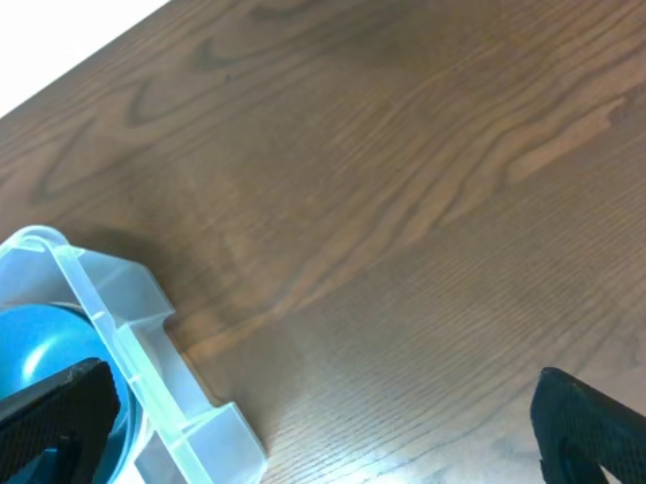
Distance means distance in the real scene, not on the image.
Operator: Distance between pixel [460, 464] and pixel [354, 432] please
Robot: 9.4 cm
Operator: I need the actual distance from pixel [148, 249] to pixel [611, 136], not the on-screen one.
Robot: 44.3 cm
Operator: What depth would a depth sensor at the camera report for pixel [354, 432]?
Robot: 39.4 cm
